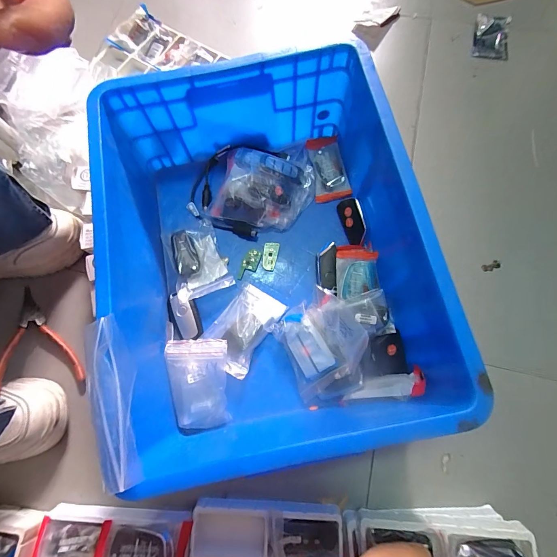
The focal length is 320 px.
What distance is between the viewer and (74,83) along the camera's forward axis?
1.722ft

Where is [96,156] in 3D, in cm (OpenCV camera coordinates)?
(-19.3, -13.1, 33.3)

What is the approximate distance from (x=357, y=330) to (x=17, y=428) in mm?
410

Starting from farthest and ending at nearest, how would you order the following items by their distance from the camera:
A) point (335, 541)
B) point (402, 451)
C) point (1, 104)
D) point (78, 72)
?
point (78, 72) → point (1, 104) → point (402, 451) → point (335, 541)

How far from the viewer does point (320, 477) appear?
0.41 meters

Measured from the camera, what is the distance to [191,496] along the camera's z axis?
1.343 ft

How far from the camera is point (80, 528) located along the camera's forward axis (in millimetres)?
378

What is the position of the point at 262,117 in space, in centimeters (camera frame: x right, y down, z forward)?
(-2.3, -22.9, 44.5)

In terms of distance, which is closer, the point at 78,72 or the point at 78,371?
the point at 78,371

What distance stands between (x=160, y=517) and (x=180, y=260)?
31.4cm

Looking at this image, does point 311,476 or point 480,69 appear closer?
point 311,476

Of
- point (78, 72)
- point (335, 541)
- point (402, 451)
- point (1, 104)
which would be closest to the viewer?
point (335, 541)

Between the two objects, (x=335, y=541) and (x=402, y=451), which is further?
(x=402, y=451)

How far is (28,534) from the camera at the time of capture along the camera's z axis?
361mm

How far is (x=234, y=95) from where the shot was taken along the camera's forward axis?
1.313 ft

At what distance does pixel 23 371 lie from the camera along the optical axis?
17.15 inches

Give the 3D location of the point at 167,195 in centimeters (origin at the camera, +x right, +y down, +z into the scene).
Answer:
(-17.5, -13.2, 49.6)

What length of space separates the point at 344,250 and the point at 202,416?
28.2 centimetres

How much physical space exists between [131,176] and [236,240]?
16.2 cm

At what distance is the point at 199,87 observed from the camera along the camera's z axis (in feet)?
1.24

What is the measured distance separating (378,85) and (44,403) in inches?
21.23

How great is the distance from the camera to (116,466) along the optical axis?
0.25m

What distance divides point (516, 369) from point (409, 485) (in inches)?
8.03
